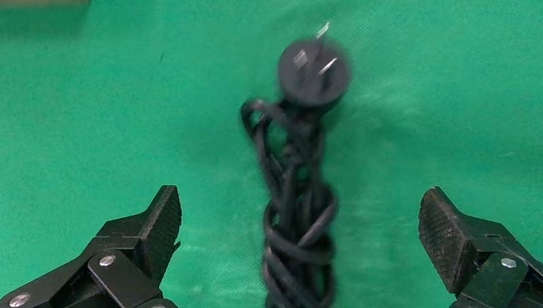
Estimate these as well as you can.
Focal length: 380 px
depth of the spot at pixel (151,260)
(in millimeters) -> That's 121 millimeters.
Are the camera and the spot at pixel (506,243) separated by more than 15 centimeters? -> No.
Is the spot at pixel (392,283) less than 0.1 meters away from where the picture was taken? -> No.
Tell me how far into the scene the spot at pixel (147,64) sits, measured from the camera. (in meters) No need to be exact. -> Approximately 0.22 meters.
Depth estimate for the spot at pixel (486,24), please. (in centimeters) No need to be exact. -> Close to 18 centimeters.
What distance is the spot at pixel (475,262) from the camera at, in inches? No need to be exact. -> About 4 inches from the camera.
